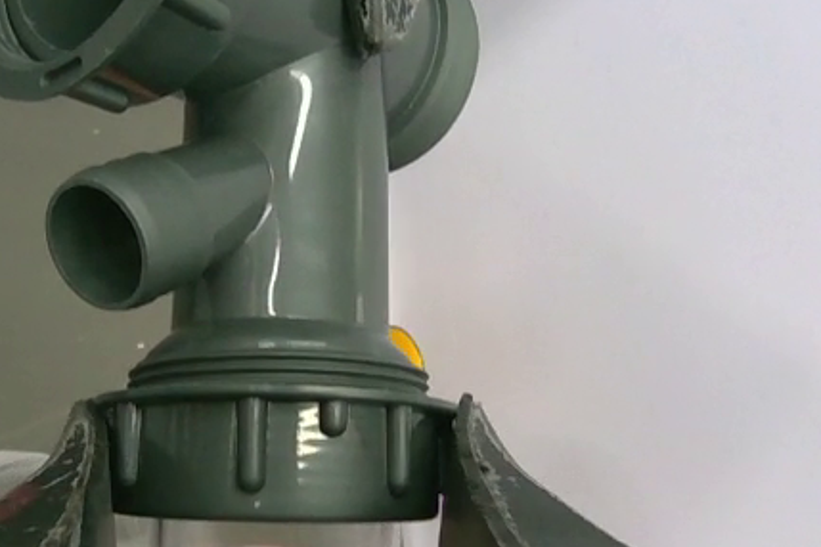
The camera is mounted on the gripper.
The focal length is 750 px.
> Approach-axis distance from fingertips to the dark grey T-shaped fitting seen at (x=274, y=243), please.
1.4 cm in the pointing direction.
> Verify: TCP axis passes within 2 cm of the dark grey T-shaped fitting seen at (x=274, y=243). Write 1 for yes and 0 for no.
0
